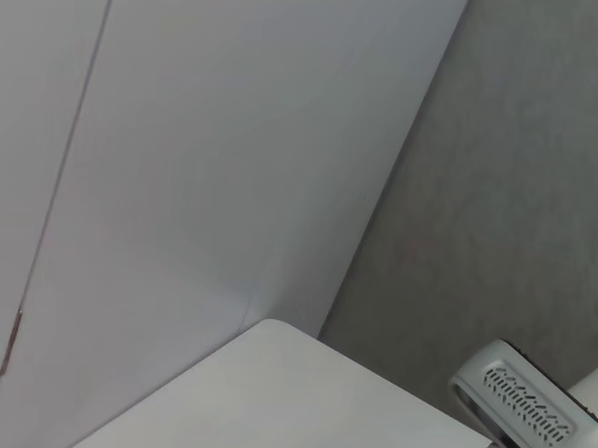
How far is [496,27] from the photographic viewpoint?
107.4 centimetres

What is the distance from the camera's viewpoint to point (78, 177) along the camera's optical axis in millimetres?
445

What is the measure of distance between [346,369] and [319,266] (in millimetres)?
197

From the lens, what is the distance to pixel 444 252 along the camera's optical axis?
117.4 cm

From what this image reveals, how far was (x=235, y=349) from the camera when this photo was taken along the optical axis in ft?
2.64

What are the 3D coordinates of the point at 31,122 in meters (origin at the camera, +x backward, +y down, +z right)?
(-0.388, -0.050, -0.130)

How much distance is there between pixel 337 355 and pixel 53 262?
0.47 m

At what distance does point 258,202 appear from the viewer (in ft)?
2.33

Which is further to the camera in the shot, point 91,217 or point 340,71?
point 340,71

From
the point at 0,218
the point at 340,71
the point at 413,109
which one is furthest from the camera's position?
the point at 413,109

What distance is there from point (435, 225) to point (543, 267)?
6.45 inches

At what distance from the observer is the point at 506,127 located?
43.22 inches

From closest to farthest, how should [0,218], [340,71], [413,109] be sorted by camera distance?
1. [0,218]
2. [340,71]
3. [413,109]

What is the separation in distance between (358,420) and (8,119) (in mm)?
504

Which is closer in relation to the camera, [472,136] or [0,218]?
[0,218]

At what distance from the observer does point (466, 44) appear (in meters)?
1.09

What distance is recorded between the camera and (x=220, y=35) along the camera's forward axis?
0.52m

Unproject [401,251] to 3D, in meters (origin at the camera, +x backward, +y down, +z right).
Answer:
(-1.198, 0.042, 0.156)

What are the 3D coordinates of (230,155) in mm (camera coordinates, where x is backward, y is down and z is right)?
(-610, -53, -53)

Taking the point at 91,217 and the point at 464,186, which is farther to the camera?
the point at 464,186

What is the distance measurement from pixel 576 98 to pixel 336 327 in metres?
0.51

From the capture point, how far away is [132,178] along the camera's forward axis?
1.631 ft

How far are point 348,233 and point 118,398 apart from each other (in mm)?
506
